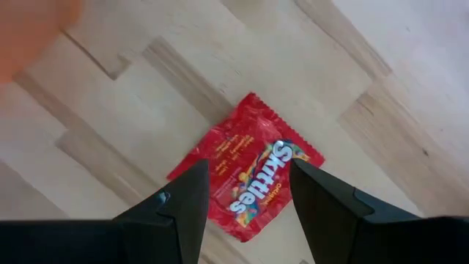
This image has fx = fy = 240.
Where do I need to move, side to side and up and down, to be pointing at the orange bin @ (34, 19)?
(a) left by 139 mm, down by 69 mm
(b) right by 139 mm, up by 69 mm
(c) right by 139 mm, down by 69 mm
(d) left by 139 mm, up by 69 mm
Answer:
(d) left by 139 mm, up by 69 mm
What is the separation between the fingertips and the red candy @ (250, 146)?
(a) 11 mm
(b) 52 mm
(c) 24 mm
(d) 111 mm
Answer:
(b) 52 mm
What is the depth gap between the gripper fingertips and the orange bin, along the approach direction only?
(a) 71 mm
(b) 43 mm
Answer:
(a) 71 mm
